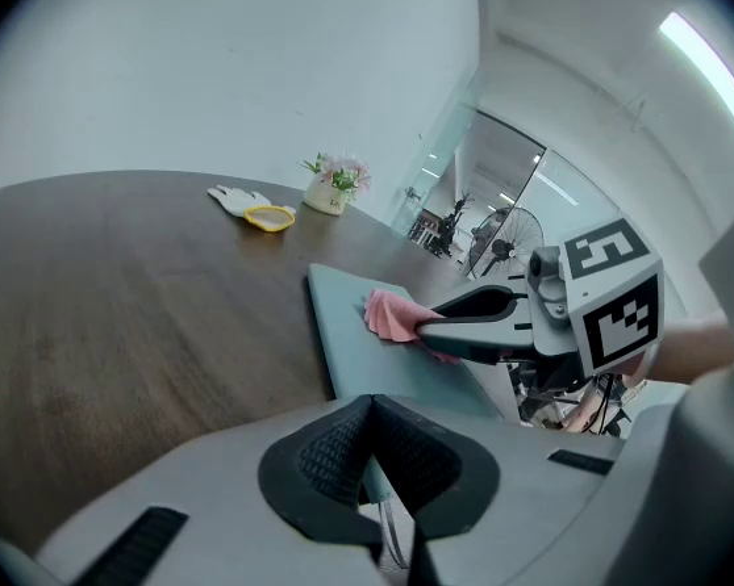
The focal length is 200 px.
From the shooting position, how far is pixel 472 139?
229.7 centimetres

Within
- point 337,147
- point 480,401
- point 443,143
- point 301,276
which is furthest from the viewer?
point 443,143

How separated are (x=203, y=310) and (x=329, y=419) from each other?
128 millimetres

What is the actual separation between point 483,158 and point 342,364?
3.48 metres

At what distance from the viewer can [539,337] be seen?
0.11 meters

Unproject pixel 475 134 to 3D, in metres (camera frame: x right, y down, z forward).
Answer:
(1.553, -2.332, 2.233)

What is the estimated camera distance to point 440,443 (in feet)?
0.19

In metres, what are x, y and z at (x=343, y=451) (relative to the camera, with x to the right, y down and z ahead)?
(-0.011, 0.070, 0.073)

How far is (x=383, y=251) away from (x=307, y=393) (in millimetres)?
419

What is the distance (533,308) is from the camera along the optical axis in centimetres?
12.8

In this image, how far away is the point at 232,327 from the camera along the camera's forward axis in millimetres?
131

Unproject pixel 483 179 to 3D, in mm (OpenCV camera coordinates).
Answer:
(1720, -1721, 2486)

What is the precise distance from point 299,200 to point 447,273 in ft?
1.80

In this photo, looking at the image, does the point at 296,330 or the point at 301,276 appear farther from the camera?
the point at 301,276

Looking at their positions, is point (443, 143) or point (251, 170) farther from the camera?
point (443, 143)

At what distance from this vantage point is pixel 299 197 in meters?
0.59

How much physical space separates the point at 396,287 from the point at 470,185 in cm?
324.6

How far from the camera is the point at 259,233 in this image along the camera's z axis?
27.1cm

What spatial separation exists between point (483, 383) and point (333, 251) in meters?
0.30

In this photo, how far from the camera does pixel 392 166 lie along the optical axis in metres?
1.32

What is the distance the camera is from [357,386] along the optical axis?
0.417 feet

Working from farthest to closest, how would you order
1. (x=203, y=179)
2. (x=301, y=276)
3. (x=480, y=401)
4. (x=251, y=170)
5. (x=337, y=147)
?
(x=337, y=147) → (x=251, y=170) → (x=203, y=179) → (x=301, y=276) → (x=480, y=401)

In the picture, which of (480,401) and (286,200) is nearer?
(480,401)
